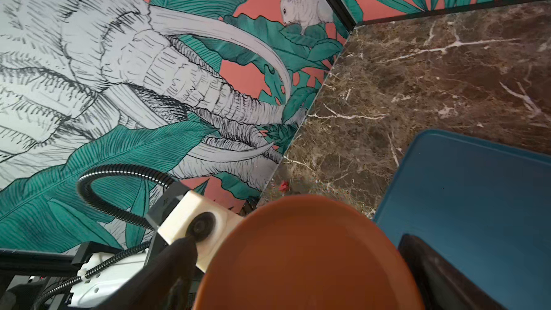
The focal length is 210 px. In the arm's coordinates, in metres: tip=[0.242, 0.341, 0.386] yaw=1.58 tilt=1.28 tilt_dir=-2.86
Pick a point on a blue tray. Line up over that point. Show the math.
Blue tray: pixel (496, 203)
Going straight down, the gripper lands at: (294, 248)
Offset right in the picture ≈ 0.095 m
Offset up in the picture ≈ 0.108 m
Picture right, in the arm's axes = (cos(yaw), sin(yaw)) = (cos(1.58), sin(1.58)) = (-0.009, 1.000)
Picture up, in the arm's axes = (-sin(yaw), cos(yaw)) = (-1.000, -0.009)
Move = offset right × picture right + offset up × picture up = 0.095 × (-0.009, 1.000) + 0.108 × (-1.000, -0.009) = (-0.109, 0.094) m
Goal = tip + move = (0.242, 0.341) + (-0.109, 0.094) = (0.133, 0.435) m
Length of the move = √((-0.109)² + 0.094²) = 0.144 m
Lined up before the move (within 0.02 m)? 0.144 ≥ 0.02, so no
